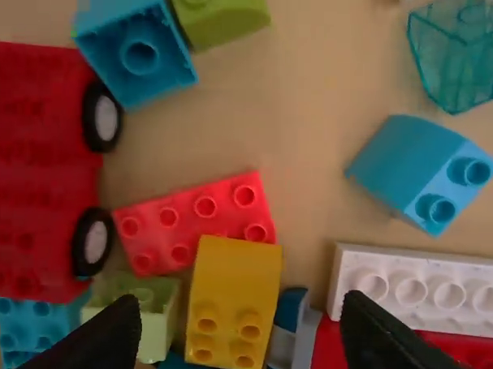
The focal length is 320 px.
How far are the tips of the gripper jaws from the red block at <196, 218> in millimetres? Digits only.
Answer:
47
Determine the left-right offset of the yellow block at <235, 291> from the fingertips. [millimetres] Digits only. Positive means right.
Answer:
-2
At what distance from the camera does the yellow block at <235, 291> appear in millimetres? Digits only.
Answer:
116
